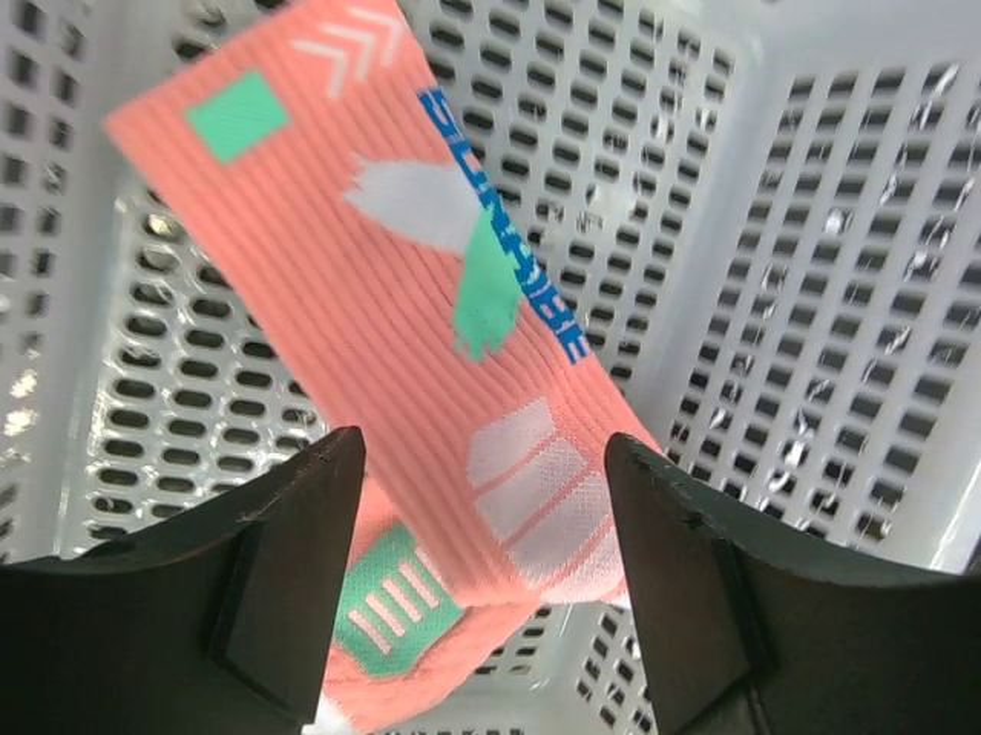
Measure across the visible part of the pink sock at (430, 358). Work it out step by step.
True span ≈ 18.3 cm
Edge pixels: (236, 40), (578, 601)
Apparent span = √((578 - 236)² + (601 - 40)²) = 657 px
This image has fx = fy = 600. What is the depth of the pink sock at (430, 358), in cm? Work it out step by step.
Distance = focal length × true span / apparent span = 600 × 18.3 / 657 = 16.7 cm
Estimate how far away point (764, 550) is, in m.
0.078
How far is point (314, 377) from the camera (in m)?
0.166
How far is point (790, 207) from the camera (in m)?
0.198
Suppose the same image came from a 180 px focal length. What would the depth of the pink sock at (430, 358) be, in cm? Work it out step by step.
Distance = focal length × true span / apparent span = 180 × 18.3 / 657 = 5.0 cm
